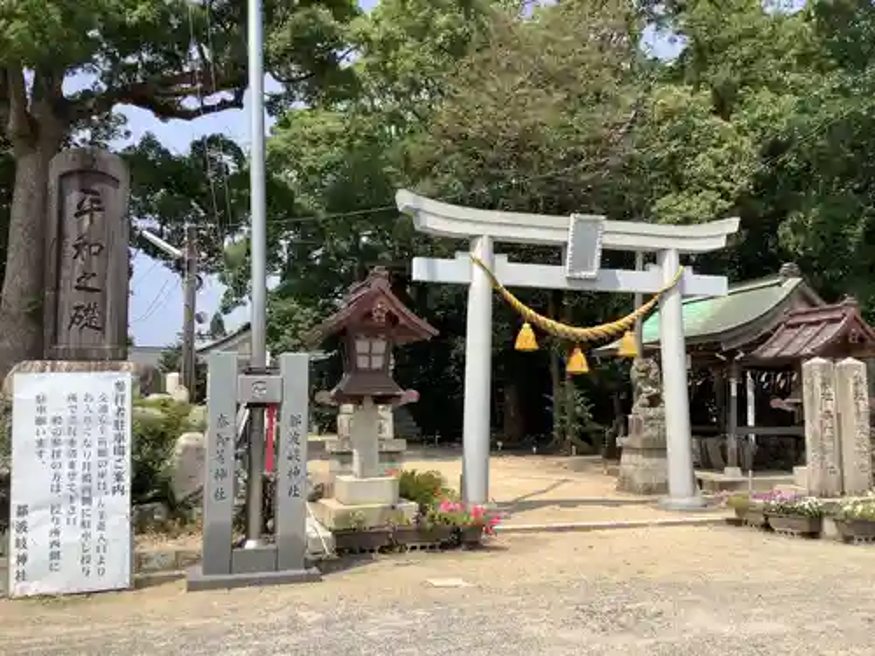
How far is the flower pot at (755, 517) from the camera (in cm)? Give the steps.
Edges: (742, 518), (767, 518)
True span ~ 34.4 cm
Span in pixels = 767 - 742 = 25 px
Focal length ~ 820 px
Distance from the camera = focal length * true span / span in pixels = 820 * 34.4 / 25 = 1128.3 cm
